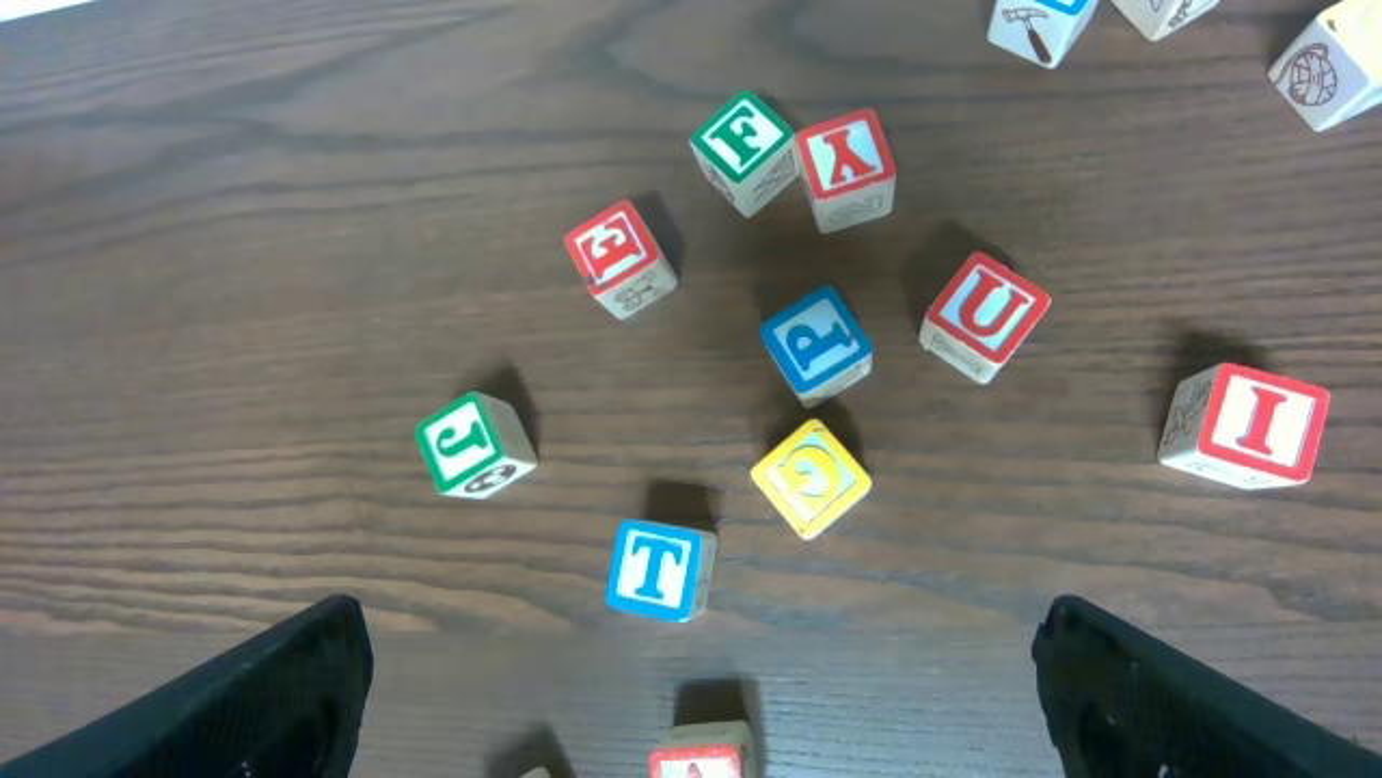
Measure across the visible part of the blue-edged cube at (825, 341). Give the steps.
Actual span: about 3.1 cm
Edge pixels: (780, 371), (857, 322)
Span in the image = sqrt((857 - 780)^2 + (371 - 322)^2) = 91 px
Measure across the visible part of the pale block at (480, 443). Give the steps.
Actual span: about 3.8 cm
Edge pixels: (429, 469), (520, 424)
Span in the image = sqrt((520 - 429)^2 + (469 - 424)^2) = 102 px
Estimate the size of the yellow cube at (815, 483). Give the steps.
Actual span: about 3.0 cm
Edge pixels: (781, 443), (841, 514)
Span in the image = sqrt((841 - 781)^2 + (514 - 443)^2) = 93 px
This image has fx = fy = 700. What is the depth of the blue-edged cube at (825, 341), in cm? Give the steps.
Depth = focal length * actual span / span in the image = 700 * 3.1 / 91 = 23.8 cm
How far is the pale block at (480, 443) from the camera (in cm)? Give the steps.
Depth = focal length * actual span / span in the image = 700 * 3.8 / 102 = 26.1 cm
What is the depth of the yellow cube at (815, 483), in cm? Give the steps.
Depth = focal length * actual span / span in the image = 700 * 3.0 / 93 = 22.6 cm
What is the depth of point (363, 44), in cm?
35.3
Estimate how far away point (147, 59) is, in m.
0.386
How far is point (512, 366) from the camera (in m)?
0.299
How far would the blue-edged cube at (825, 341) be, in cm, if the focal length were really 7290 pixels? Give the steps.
Depth = focal length * actual span / span in the image = 7290 * 3.1 / 91 = 248.3 cm
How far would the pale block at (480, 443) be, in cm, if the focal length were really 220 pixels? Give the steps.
Depth = focal length * actual span / span in the image = 220 * 3.8 / 102 = 8.2 cm
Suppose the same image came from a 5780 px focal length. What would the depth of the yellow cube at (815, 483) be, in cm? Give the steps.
Depth = focal length * actual span / span in the image = 5780 * 3.0 / 93 = 186.5 cm
